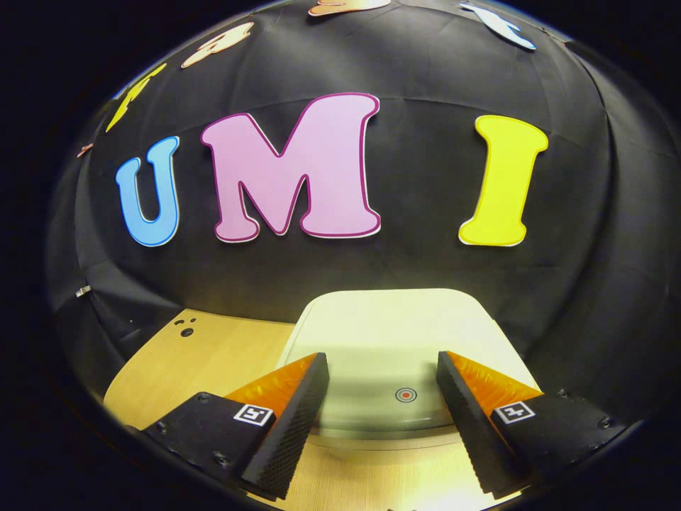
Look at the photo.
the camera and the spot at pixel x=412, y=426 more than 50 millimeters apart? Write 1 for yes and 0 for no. 1
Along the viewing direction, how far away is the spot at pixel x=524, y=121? 244 millimeters
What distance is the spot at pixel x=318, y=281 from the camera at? 507 millimeters
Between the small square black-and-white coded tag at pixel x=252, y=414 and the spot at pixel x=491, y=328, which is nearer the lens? The small square black-and-white coded tag at pixel x=252, y=414
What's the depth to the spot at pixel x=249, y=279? 539 millimeters
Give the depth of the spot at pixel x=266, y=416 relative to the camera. 64 millimeters
